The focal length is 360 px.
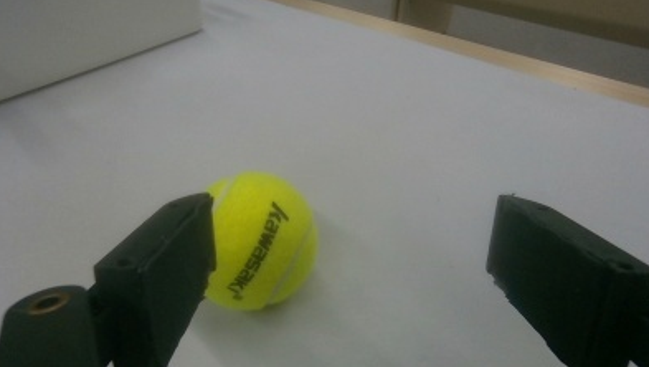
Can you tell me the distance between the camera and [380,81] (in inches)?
14.65

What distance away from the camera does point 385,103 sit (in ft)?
1.123

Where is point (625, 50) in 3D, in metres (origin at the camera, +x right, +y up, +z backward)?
(0.941, 0.416, -1.139)

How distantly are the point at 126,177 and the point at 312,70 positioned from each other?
219 mm

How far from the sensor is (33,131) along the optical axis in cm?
30.9

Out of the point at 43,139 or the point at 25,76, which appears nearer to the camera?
the point at 43,139

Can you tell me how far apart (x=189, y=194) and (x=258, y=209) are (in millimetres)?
124

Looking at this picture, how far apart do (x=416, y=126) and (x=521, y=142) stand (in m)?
0.085

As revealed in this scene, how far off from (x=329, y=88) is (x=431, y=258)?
0.212 metres

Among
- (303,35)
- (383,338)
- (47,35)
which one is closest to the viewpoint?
(383,338)

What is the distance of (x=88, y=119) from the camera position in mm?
322

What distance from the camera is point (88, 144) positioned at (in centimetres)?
29.6

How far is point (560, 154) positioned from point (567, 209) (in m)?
0.062

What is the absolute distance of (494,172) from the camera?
273 millimetres

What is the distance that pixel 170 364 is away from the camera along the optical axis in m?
0.172

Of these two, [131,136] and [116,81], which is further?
[116,81]

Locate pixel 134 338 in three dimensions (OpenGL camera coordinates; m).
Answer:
(-0.034, -0.027, -0.062)

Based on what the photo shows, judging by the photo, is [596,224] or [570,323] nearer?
[570,323]

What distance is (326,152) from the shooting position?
0.289 metres

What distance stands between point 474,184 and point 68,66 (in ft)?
1.339

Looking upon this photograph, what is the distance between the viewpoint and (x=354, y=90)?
0.359 m

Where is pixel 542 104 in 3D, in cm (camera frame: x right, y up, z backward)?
(20.6, 7.4, -34.1)

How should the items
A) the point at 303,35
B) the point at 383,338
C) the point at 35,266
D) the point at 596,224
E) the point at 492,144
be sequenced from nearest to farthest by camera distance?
the point at 383,338 → the point at 35,266 → the point at 596,224 → the point at 492,144 → the point at 303,35
